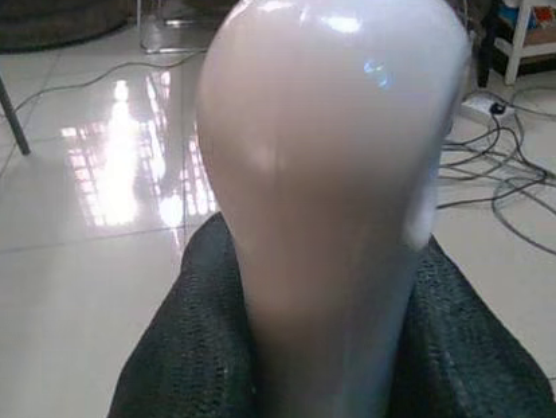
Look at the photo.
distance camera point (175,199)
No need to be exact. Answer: 49 in from the camera.
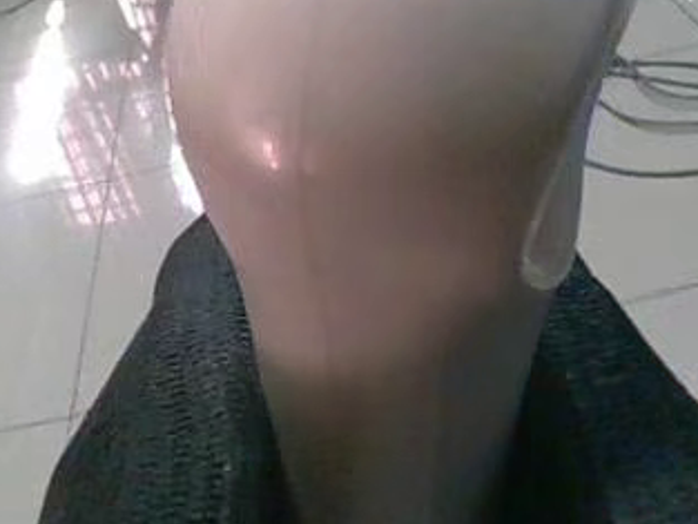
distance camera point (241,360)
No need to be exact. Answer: 3 in from the camera.
